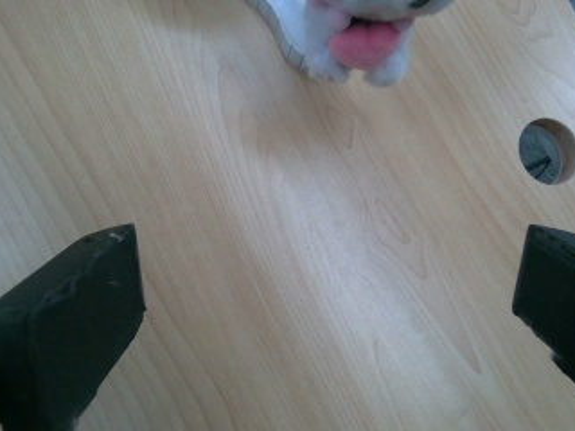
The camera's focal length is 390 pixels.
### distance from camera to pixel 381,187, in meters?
0.258 meters

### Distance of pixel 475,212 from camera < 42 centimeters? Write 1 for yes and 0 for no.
1

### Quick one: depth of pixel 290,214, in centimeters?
24.9 centimeters

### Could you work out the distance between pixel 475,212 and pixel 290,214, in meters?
0.128 meters

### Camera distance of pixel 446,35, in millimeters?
277 millimeters

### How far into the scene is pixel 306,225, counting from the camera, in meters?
0.249 meters

